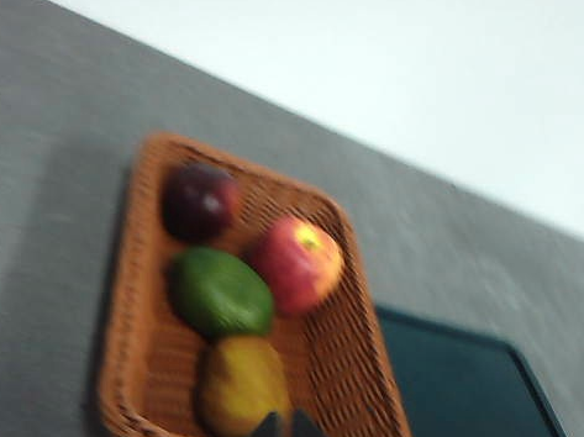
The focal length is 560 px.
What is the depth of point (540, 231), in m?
0.935
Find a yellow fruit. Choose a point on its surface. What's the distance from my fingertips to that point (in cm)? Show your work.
Where the fingertips would meet: at (291, 428), depth: about 12.3 cm
Yellow fruit: at (243, 385), depth: about 33.1 cm
Ahead = object depth - fingertip depth = 33.1 - 12.3 = 20.8 cm
Right of the fingertips: about -2.7 cm
Down from the fingertips: about 2.5 cm
Distance = sqrt(ahead^2 + right^2 + down^2) = sqrt(20.8^2 + (-2.7)^2 + 2.5^2) = 21.1 cm
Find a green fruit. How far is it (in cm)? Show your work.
Position in the image: (221, 298)
Opposite edges: (171, 292), (271, 292)
Span in pixels = 271 - 171 = 100 px
Actual span: about 6.8 cm
Depth = focal length * actual span / span in pixels = 560 * 6.8 / 100 = 38.1 cm
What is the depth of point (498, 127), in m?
0.838
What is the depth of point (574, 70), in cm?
78.3
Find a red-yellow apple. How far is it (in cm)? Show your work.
Position in the image: (295, 256)
Opposite edges: (275, 222), (321, 300)
Span in pixels = sqrt((321 - 275)^2 + (300 - 222)^2) = 91 px
Actual span: about 6.9 cm
Depth = focal length * actual span / span in pixels = 560 * 6.9 / 91 = 42.5 cm
